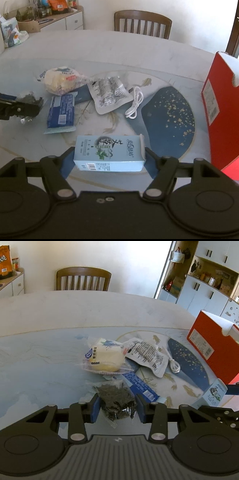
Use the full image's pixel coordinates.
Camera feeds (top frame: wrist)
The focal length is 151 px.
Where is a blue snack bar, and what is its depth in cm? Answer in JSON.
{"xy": [62, 111], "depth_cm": 23.8}
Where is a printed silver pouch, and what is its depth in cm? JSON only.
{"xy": [111, 93], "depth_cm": 26.8}
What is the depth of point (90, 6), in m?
1.02
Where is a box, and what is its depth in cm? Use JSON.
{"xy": [232, 116], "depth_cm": 15.5}
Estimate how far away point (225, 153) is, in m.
0.15
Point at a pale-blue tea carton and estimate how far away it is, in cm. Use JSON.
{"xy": [110, 153], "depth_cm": 12.7}
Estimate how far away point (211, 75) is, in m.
0.25
